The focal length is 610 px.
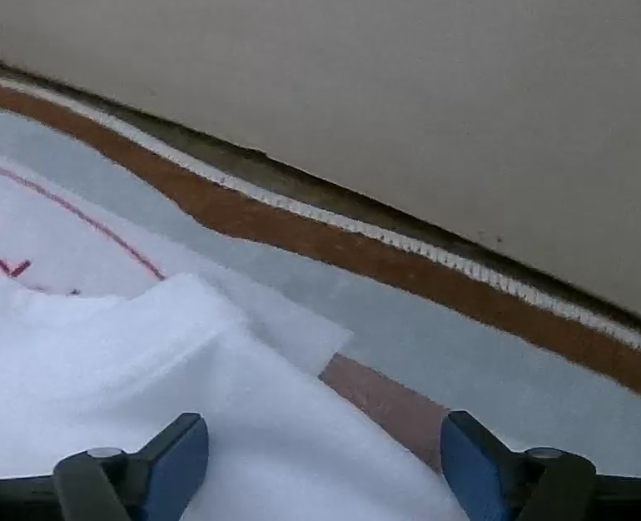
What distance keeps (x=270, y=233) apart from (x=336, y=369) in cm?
5.5

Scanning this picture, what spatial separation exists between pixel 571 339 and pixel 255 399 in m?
0.089

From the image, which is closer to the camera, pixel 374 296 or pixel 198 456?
pixel 198 456

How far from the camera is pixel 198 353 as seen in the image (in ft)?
0.438

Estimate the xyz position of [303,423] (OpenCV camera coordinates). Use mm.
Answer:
(-4, 34, 125)

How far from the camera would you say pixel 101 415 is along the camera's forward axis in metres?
0.129

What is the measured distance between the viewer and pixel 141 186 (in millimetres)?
204

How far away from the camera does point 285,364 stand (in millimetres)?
133

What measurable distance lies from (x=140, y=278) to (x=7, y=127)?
0.116 meters

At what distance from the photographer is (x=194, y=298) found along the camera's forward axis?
0.147 m

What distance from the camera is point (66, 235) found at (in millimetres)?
186

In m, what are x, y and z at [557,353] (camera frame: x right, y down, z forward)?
(0.064, 0.025, 0.157)

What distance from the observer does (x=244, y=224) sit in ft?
0.625

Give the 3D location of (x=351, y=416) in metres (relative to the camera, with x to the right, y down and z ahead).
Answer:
(0.006, 0.032, 0.126)

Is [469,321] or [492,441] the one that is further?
[469,321]

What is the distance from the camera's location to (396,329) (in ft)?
0.532

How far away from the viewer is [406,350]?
0.157 metres

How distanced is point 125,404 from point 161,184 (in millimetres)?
95

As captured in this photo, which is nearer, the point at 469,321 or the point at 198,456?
the point at 198,456

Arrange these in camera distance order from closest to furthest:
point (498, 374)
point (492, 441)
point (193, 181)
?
point (492, 441) < point (498, 374) < point (193, 181)

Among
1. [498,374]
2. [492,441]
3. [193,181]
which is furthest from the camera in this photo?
[193,181]

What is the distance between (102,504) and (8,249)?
0.133 meters

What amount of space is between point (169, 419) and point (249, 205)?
3.37 inches
